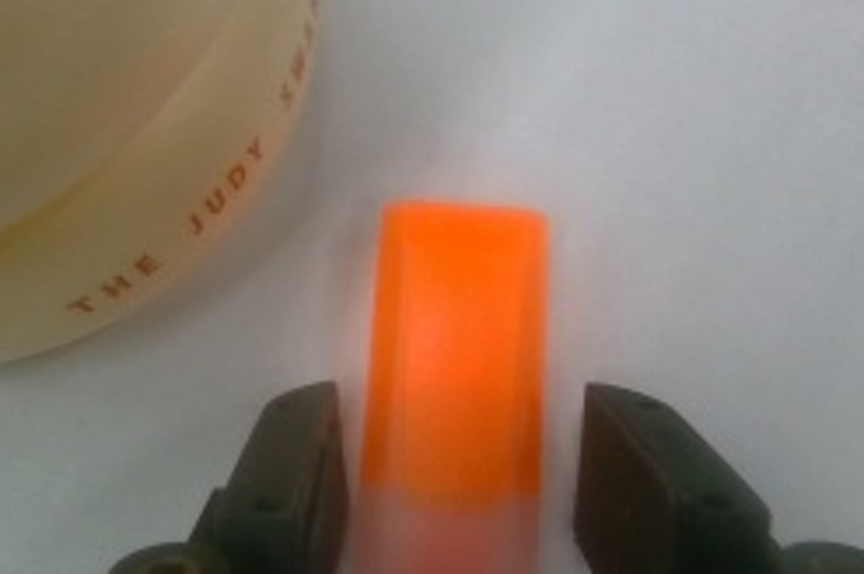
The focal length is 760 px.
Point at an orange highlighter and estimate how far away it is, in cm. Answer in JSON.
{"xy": [452, 383], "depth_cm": 8.7}
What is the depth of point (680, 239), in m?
0.122
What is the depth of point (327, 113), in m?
0.124
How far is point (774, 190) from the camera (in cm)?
12.4
